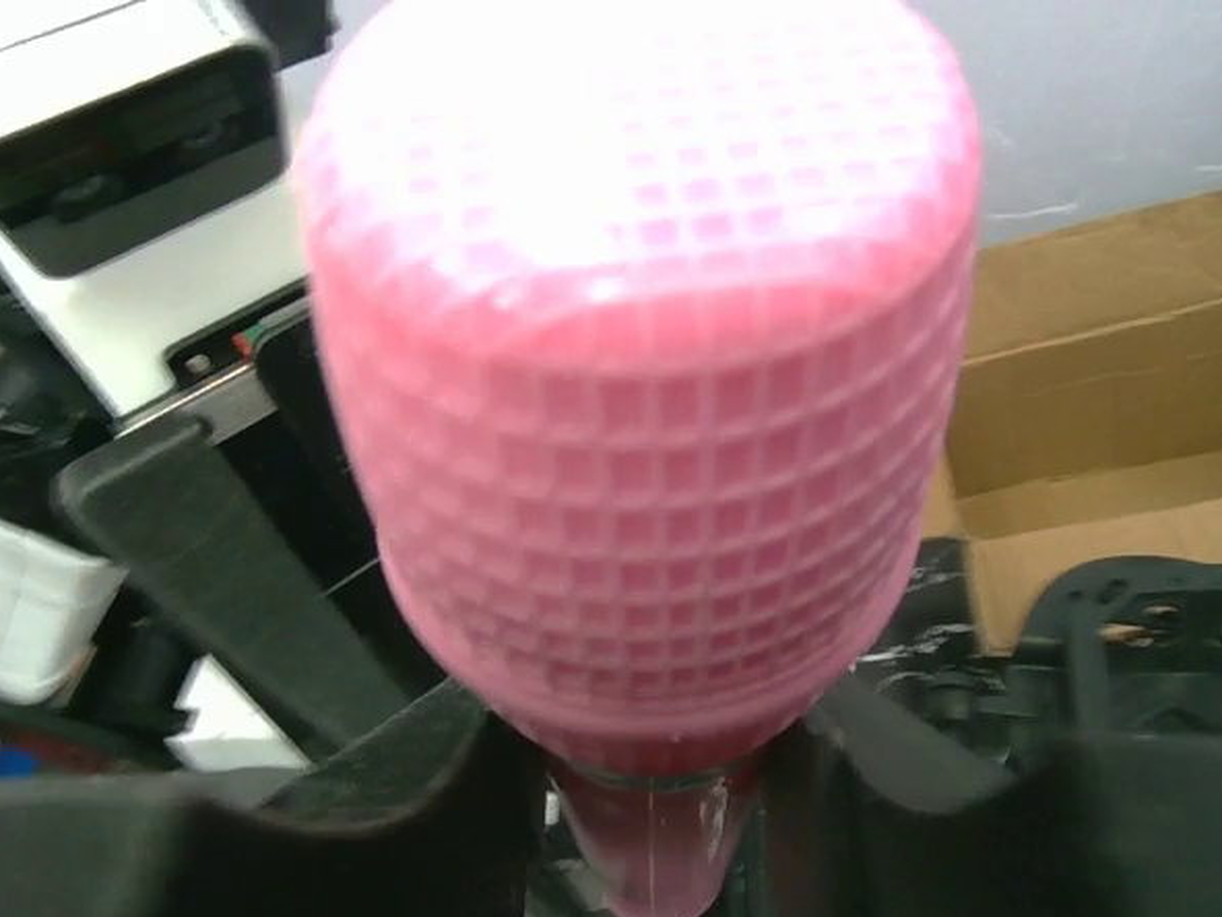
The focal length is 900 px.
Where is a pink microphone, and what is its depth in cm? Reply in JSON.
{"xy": [640, 195], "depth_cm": 5.6}
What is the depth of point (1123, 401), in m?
0.56
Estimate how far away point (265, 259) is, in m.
0.16
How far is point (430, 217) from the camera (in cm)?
5.5
